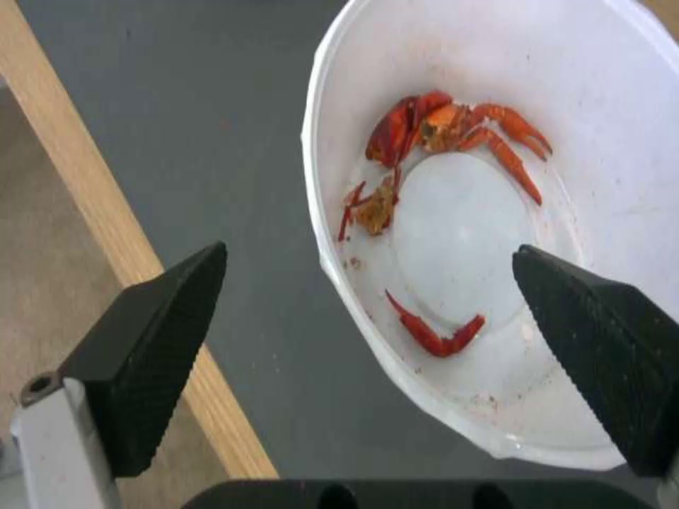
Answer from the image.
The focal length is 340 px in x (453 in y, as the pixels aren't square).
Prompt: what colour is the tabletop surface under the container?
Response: dark grey

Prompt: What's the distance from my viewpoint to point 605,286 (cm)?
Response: approximately 8.9 centimeters

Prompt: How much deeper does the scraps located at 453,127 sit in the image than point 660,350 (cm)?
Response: approximately 18.9 centimeters

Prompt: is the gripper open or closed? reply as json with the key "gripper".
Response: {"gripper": "open"}

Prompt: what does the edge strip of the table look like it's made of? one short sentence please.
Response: it looks like it's made of light wood.

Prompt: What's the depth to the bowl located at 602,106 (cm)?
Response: approximately 23.2 centimeters

